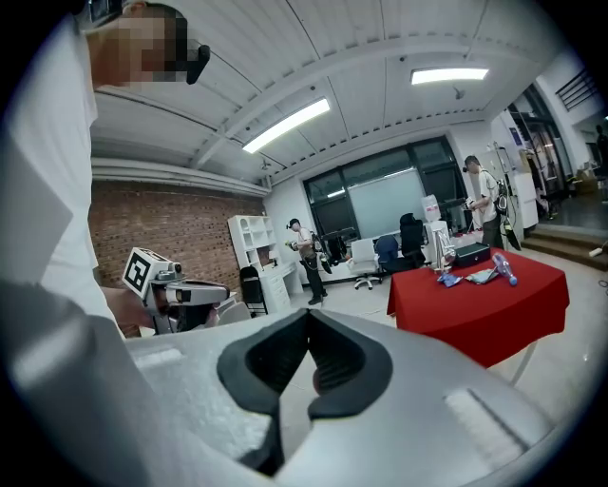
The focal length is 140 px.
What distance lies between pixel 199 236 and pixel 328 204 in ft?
8.89

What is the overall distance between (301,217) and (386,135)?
98.92 inches

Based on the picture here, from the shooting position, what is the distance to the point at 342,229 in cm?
326.3

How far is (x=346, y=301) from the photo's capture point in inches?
85.74

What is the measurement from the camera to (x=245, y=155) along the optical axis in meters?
2.26

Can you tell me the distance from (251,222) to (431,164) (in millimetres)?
4098

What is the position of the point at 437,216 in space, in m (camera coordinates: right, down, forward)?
(2.241, -0.382, 1.969)

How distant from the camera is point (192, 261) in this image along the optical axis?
1.77 m

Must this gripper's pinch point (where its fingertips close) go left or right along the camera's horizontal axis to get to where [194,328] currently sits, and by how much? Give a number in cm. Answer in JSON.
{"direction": "left", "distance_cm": 20.6}

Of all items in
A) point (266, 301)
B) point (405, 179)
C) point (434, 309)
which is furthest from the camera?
point (405, 179)

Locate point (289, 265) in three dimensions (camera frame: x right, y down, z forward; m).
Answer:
(-0.385, 0.569, 2.937)

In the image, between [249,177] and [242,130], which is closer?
[242,130]

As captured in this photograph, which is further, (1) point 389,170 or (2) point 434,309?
(1) point 389,170

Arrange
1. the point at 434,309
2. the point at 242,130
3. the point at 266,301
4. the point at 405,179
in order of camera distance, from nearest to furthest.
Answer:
the point at 434,309 → the point at 242,130 → the point at 266,301 → the point at 405,179

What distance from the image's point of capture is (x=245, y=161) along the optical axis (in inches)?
95.04

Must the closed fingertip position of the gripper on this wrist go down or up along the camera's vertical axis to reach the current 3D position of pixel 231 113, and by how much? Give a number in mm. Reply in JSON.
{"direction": "up", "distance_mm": 1589}

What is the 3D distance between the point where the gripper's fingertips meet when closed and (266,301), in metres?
2.50

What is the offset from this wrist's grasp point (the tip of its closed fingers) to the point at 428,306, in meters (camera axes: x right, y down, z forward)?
(0.501, 0.226, 0.343)

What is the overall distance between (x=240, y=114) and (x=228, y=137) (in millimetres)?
341

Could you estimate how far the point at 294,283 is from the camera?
312.0 centimetres

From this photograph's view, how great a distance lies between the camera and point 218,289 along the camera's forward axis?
208 mm

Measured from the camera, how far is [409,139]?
2.29 meters

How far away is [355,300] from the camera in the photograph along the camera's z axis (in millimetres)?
2149

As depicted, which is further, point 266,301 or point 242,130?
point 266,301

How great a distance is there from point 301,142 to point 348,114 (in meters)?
0.95

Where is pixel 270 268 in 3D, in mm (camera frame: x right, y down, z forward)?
(-818, 658, 3035)

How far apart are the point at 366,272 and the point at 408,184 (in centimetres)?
214.3
